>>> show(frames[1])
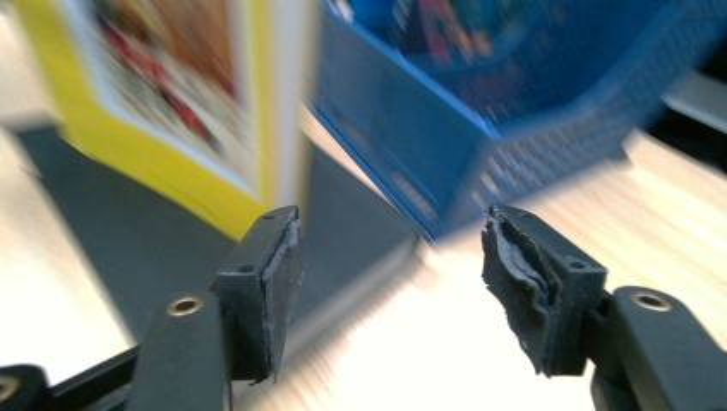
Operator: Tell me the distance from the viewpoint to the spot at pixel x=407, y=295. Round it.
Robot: 23 centimetres
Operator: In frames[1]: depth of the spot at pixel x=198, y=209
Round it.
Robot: 20 centimetres
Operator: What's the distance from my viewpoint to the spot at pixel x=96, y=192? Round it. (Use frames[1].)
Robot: 21 centimetres
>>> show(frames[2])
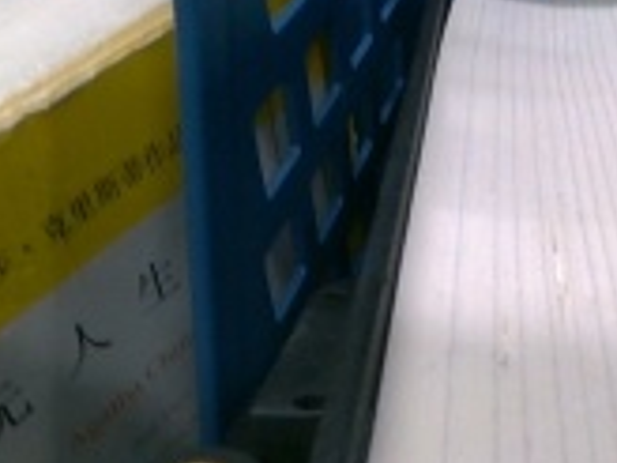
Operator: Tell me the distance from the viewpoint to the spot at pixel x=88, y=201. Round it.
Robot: 10 centimetres
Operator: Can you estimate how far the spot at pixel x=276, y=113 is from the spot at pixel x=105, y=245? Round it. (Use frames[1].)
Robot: 12 centimetres
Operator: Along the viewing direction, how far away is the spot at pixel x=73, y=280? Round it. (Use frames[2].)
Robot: 10 centimetres
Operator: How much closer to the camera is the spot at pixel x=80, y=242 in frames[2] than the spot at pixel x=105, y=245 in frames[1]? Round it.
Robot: 9 centimetres
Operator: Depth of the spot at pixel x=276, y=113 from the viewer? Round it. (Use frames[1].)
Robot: 14 centimetres
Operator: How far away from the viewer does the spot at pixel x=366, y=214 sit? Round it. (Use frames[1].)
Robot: 22 centimetres
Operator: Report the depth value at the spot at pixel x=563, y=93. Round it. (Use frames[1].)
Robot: 39 centimetres
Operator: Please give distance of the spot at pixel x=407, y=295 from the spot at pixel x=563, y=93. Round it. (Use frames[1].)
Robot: 30 centimetres
